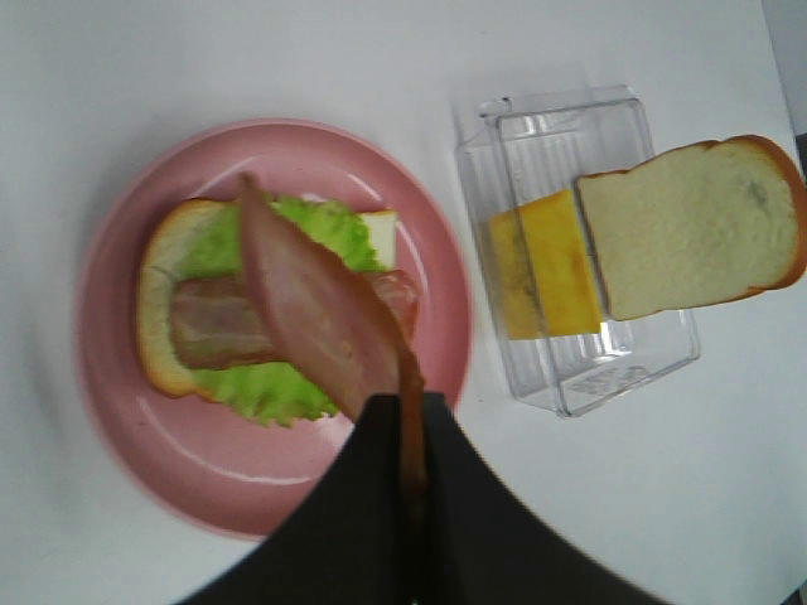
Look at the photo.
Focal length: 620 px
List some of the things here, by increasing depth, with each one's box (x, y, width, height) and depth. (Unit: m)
- bread slice: [136, 199, 261, 199], 0.288 m
- green lettuce leaf: [180, 197, 205, 229], 0.301 m
- pink plate: [76, 120, 394, 417], 0.303 m
- yellow cheese slice: [489, 189, 112, 150], 0.347 m
- bread slice: [576, 135, 231, 185], 0.388 m
- clear plastic container: [458, 87, 241, 329], 0.434 m

